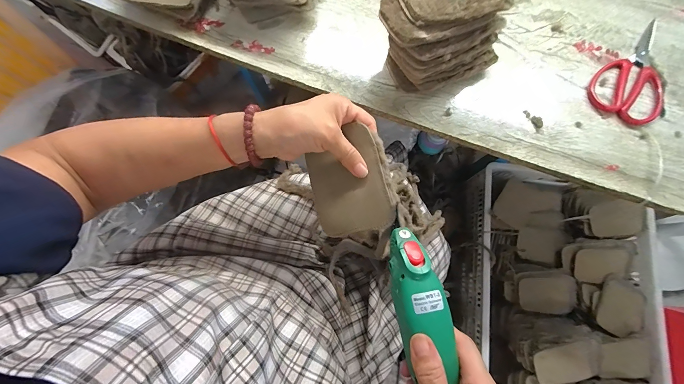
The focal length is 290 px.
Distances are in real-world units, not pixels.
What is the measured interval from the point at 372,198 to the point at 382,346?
9.79 inches

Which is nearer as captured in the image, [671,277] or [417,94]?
[417,94]

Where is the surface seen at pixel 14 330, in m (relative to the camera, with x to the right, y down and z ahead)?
(-0.161, 0.069, 0.144)

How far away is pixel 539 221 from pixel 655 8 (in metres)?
0.514

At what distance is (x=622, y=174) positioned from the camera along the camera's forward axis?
0.412m

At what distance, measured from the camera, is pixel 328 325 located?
0.356m

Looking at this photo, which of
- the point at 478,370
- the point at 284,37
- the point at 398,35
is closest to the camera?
the point at 478,370

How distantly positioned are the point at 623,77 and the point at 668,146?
120 mm

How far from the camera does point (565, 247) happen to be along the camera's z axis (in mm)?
765

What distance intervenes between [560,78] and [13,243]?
2.106 ft

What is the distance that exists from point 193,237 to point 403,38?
0.358m

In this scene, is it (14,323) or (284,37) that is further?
(284,37)

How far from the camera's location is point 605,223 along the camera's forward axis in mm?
733

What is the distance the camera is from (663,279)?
92.0 centimetres

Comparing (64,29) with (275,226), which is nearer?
(275,226)

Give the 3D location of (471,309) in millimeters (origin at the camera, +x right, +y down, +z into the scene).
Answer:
(354, 321, 795)

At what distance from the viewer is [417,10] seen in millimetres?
339

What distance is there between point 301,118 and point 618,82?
0.500 metres

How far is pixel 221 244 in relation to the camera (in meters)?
0.382

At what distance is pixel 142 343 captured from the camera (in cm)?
16.1

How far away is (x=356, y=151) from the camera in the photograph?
0.291 metres

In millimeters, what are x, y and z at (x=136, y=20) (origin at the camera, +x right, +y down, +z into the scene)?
(-338, -283, 479)

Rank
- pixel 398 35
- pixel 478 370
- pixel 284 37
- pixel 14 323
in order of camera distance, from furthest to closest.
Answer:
1. pixel 284 37
2. pixel 398 35
3. pixel 478 370
4. pixel 14 323
